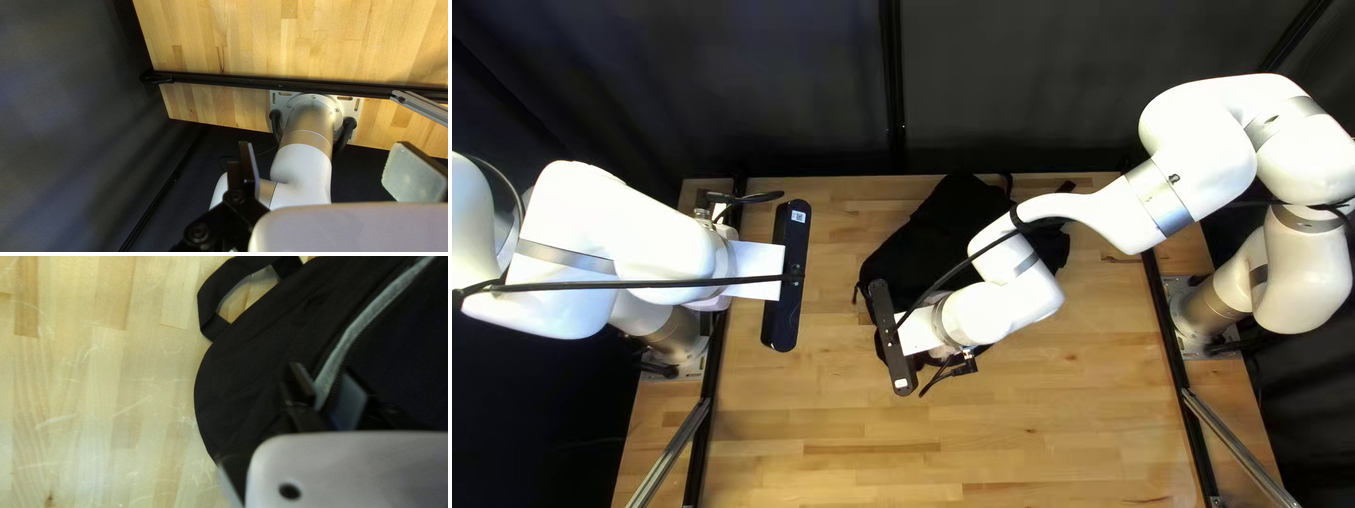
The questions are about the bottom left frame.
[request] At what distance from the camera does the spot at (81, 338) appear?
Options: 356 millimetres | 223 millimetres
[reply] 223 millimetres
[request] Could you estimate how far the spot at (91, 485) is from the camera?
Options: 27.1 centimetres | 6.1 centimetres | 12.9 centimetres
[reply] 27.1 centimetres
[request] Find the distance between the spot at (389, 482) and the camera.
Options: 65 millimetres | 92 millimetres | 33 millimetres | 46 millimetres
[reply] 65 millimetres
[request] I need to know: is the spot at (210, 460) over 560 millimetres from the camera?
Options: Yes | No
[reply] No
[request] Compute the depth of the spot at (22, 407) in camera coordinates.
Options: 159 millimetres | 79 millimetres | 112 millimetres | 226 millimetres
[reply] 226 millimetres
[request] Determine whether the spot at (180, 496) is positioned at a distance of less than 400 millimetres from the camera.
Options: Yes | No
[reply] Yes
